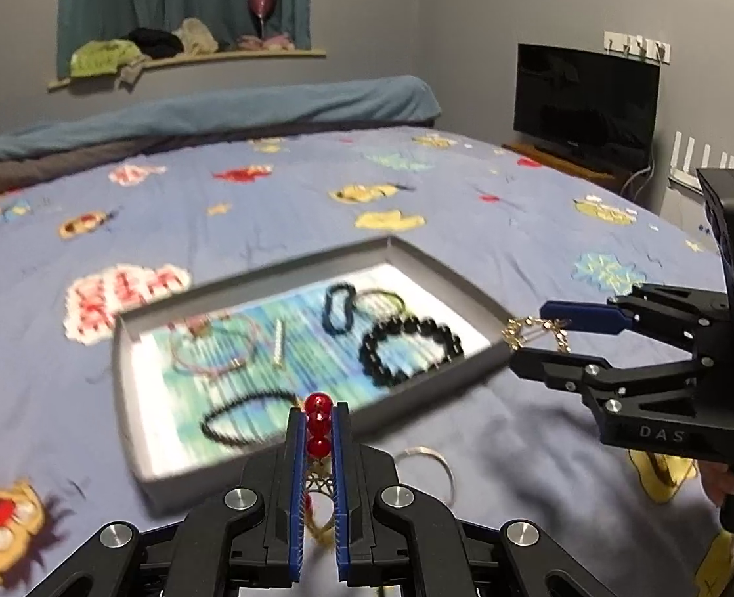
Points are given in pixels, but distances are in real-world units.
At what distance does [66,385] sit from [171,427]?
11.8cm

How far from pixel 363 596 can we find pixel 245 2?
3.132m

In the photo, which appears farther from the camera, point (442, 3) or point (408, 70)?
point (408, 70)

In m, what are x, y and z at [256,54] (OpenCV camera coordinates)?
(-0.598, -1.437, 1.985)

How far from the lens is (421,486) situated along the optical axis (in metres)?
0.223

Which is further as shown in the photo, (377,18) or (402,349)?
(377,18)

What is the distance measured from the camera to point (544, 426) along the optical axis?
257 millimetres

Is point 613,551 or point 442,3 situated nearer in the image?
point 613,551

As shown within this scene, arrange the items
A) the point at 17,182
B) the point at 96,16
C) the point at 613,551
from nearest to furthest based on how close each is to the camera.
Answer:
the point at 613,551 → the point at 17,182 → the point at 96,16

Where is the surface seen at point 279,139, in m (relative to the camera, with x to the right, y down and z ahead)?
(-0.251, -0.477, 1.122)

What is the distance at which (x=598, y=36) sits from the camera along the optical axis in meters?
1.297

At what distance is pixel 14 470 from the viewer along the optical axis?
18.5 centimetres

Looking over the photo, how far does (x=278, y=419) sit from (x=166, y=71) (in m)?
2.265

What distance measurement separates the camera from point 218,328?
1.131 feet

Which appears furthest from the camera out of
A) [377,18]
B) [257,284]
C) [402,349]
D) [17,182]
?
[377,18]

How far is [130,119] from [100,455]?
3.523 ft

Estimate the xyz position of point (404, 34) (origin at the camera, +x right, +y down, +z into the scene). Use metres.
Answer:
(0.299, -1.775, 2.303)

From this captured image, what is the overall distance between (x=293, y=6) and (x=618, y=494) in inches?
104.00

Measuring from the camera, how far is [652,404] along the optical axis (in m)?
0.135

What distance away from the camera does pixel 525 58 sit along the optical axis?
1.521 metres

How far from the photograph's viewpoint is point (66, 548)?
0.482 ft

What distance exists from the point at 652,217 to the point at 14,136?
168.3cm

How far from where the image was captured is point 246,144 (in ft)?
3.470
